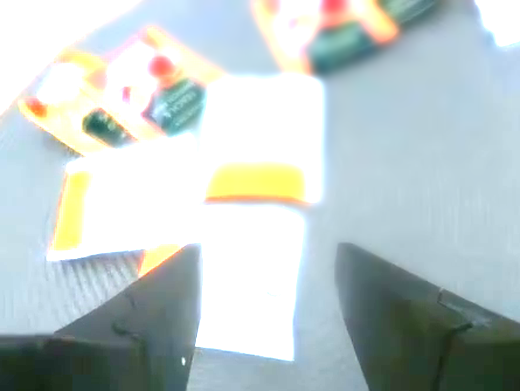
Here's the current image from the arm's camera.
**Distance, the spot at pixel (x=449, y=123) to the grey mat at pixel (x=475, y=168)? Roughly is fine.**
~28 mm

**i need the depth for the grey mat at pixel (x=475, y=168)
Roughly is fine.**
~189 mm

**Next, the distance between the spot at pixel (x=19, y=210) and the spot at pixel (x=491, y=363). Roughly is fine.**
~240 mm

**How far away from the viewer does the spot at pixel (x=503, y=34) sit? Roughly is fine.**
~220 mm

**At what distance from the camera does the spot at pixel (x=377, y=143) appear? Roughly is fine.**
~202 mm

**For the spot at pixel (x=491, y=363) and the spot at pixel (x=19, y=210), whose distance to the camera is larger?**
the spot at pixel (x=19, y=210)

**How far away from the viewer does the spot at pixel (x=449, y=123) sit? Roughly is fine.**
~201 mm

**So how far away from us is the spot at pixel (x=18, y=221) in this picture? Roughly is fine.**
~213 mm

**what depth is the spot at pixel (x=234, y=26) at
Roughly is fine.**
~256 mm

